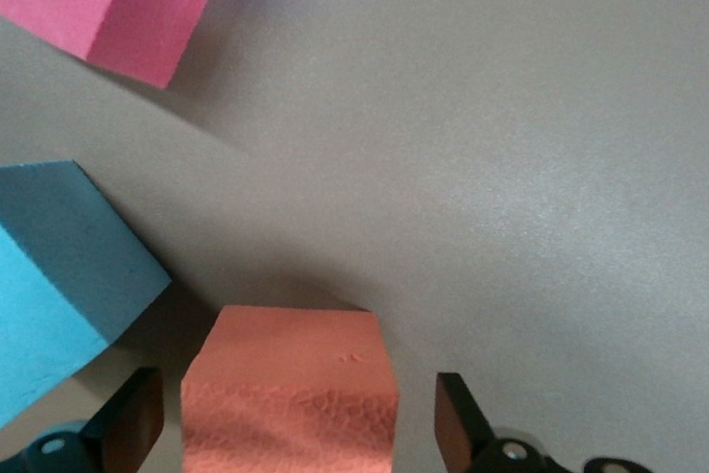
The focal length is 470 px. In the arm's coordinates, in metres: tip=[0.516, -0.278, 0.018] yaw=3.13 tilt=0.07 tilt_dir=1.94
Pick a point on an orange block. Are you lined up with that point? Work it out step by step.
Orange block: at (290, 408)
Spot straight below the gripper: (299, 395)
Offset right in the image ≈ -0.001 m
Offset up in the image ≈ 0.016 m (measured in the arm's xy plane; from this camera angle, the point appears below the landing spot)
Image right, in the arm's axes = (cos(yaw), sin(yaw)) = (cos(3.13), sin(3.13)) = (-1.000, 0.012)
Image up, in the arm's axes = (-sin(yaw), cos(yaw)) = (-0.012, -1.000)
Move = offset right * image right + offset up * image up = -0.001 * (-1.000, 0.012) + 0.016 * (-0.012, -1.000) = (0.001, -0.016) m
Goal = tip + move = (0.516, -0.278) + (0.001, -0.016) = (0.517, -0.294) m
Distance to move = sqrt(0.001^2 + (-0.016)^2) = 0.016 m
Lined up (within 0.02 m)? 0.016 < 0.02, so yes
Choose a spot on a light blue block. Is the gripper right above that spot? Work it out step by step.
Light blue block: at (31, 288)
Spot straight below the gripper: (299, 395)
Offset right in the image ≈ -0.069 m
Offset up in the image ≈ 0.051 m
Image right, in the arm's axes = (cos(yaw), sin(yaw)) = (cos(3.13), sin(3.13)) = (-1.000, 0.012)
Image up, in the arm's axes = (-sin(yaw), cos(yaw)) = (-0.012, -1.000)
Move = offset right * image right + offset up * image up = -0.069 * (-1.000, 0.012) + 0.051 * (-0.012, -1.000) = (0.068, -0.052) m
Goal = tip + move = (0.516, -0.278) + (0.068, -0.052) = (0.584, -0.330) m
Distance to move = sqrt(0.068^2 + (-0.052)^2) = 0.086 m
Lined up (within 0.02 m)? 0.086 >= 0.02, so no
